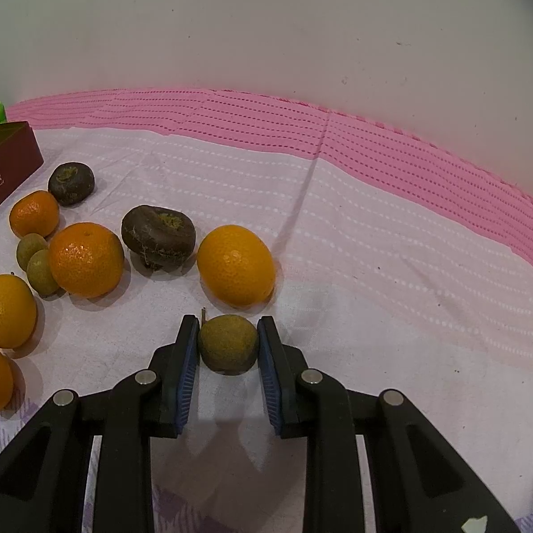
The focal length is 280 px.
**Would light from a torch held at the orange at 235,264 have to travel right or left across the picture to reach the dark brown round fruit at 71,183?**
left

**In a left-right flipped copy of this picture, which side would the orange at 235,264 be on relative to the dark brown round fruit at 71,183, left or right?**
left

**If you ran a tape measure from the lens to each object, which of the orange at 235,264 or the dark brown round fruit at 71,183 would give the larger reading?**
the dark brown round fruit

**To bring the camera into contact with one of the orange at 235,264 or the dark brown round fruit at 71,183, which needs more travel?**
the dark brown round fruit

